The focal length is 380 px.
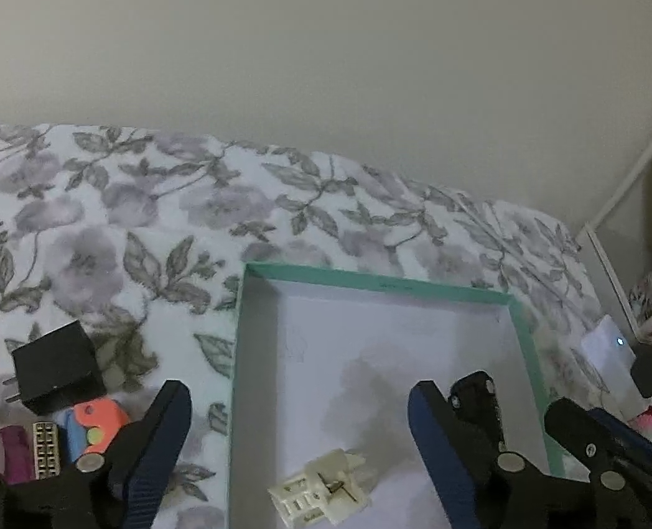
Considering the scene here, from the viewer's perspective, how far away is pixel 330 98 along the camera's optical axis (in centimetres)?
37.5

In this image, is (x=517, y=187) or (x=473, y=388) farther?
(x=517, y=187)

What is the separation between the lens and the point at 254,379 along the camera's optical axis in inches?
8.97

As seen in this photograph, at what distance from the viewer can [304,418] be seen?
22.0 cm

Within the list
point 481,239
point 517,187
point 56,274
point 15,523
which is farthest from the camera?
point 517,187

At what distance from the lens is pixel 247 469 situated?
0.191m

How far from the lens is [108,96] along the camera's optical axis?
341 millimetres

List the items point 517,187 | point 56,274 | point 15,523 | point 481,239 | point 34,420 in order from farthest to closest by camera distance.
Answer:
point 517,187, point 481,239, point 56,274, point 34,420, point 15,523

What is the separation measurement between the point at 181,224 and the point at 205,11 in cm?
21.5

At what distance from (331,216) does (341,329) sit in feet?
0.388

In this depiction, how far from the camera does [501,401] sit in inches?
10.47

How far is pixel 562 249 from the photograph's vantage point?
1.445 ft

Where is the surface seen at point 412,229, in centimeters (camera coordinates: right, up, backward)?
(8.5, 3.4, -36.8)

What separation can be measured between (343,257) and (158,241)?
5.82 inches

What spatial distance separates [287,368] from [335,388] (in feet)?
0.110

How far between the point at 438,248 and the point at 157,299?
256mm

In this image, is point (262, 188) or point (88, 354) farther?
point (262, 188)

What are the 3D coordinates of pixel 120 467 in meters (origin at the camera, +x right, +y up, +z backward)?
(-0.044, -0.044, -0.066)

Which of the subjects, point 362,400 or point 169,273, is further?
point 169,273

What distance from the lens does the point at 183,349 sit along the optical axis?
0.752 feet

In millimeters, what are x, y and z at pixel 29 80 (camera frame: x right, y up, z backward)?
(-335, 223, -306)

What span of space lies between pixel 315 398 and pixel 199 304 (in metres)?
0.101

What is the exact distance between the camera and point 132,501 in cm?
6.2
